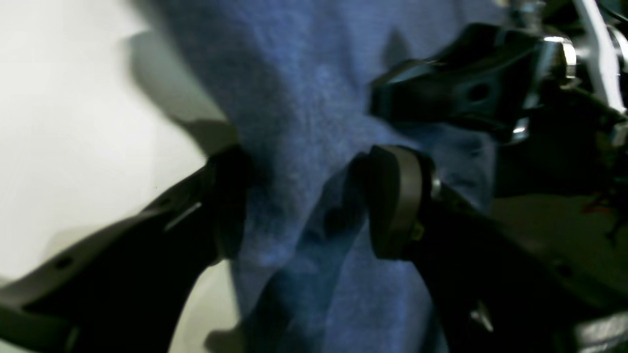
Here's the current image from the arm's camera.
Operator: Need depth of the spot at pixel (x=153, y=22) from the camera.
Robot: Maybe 0.096 meters.
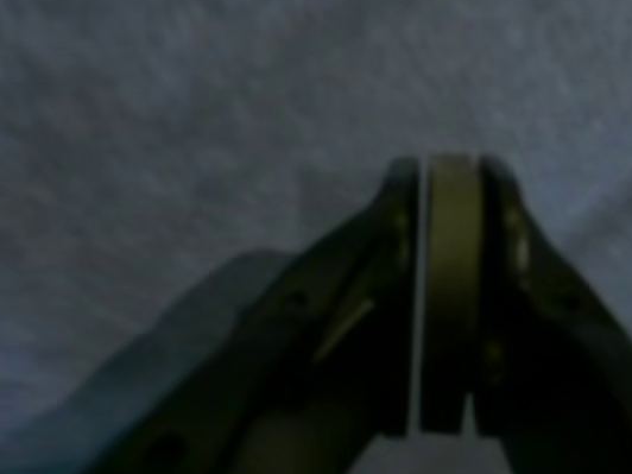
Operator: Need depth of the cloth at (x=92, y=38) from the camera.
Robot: Maybe 0.148 meters.
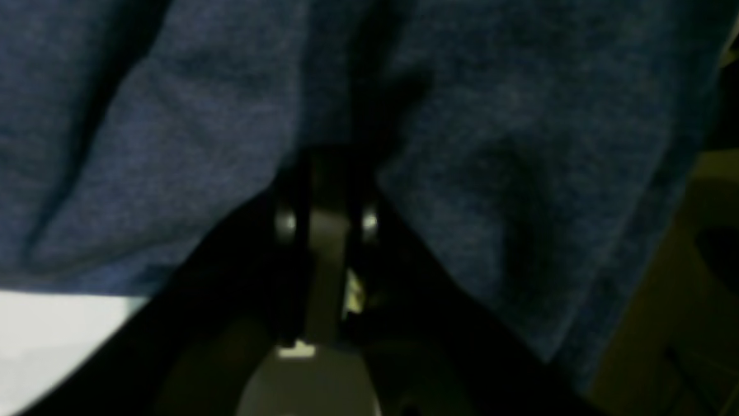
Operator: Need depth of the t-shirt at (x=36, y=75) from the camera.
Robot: Maybe 0.078 meters.
